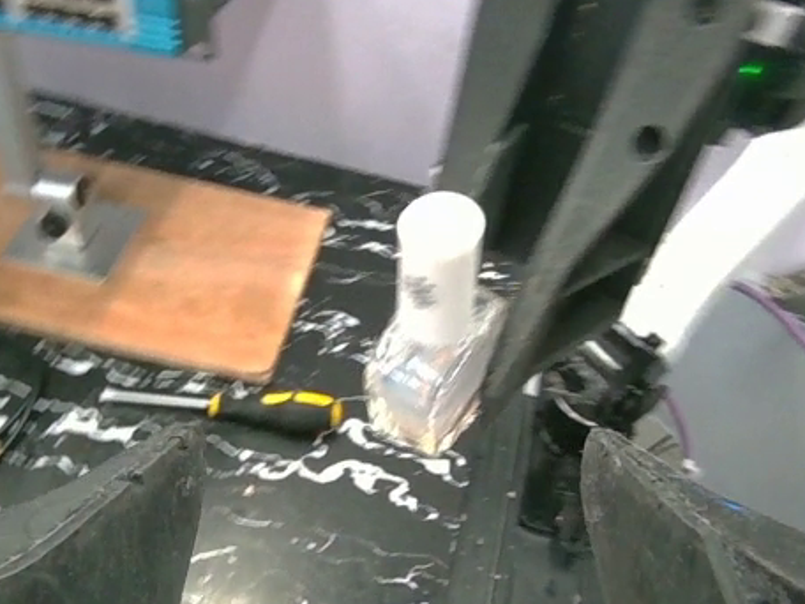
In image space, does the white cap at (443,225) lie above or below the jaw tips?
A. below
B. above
B. above

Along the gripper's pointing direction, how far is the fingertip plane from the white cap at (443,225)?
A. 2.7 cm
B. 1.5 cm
A. 2.7 cm

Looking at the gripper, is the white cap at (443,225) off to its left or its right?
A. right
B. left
A. right

